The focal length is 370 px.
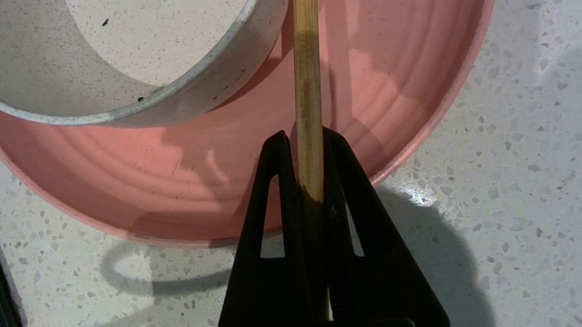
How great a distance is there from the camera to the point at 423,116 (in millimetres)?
125

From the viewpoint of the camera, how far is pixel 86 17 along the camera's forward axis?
0.510 feet

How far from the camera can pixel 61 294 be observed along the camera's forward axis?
0.162 metres

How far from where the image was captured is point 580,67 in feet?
0.424

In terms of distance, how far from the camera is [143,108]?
0.317 feet

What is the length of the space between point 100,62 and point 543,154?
17.3 cm

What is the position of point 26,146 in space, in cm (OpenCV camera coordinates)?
(-10.9, -0.7, 14.8)

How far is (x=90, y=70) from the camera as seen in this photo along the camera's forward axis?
14.8cm

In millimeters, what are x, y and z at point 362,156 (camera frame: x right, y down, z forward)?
(25, -2, 133)

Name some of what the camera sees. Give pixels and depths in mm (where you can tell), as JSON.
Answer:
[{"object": "pink plate", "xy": [416, 36]}, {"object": "cream speckled bowl", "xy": [84, 26], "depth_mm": 155}]

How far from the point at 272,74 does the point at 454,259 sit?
9.6 cm

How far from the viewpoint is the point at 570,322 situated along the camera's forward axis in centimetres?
12.7

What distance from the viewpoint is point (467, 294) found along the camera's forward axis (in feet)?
0.436

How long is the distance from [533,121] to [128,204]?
153mm

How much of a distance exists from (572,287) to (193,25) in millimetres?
167
